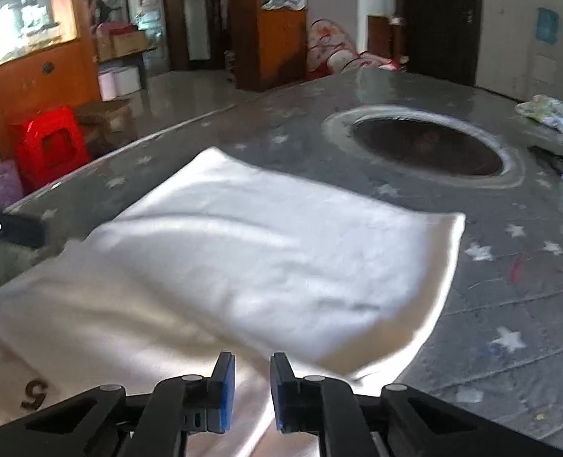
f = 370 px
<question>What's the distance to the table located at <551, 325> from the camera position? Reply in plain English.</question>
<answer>The distance from the camera to the table located at <551, 325> is 22.0 centimetres.</answer>
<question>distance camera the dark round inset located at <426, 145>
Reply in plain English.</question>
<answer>The distance between the lens and the dark round inset located at <426, 145> is 50.2 centimetres.</answer>
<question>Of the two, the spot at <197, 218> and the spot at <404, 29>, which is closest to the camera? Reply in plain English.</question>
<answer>In this photo, of the spot at <197, 218> and the spot at <404, 29>, the one closer to the camera is the spot at <197, 218>.</answer>
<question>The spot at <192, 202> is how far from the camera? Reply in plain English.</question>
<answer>From the viewpoint of this photo, the spot at <192, 202> is 34.1 centimetres away.</answer>
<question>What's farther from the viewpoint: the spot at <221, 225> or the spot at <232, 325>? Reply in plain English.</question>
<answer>Between the spot at <232, 325> and the spot at <221, 225>, the one that lies farther from the camera is the spot at <221, 225>.</answer>
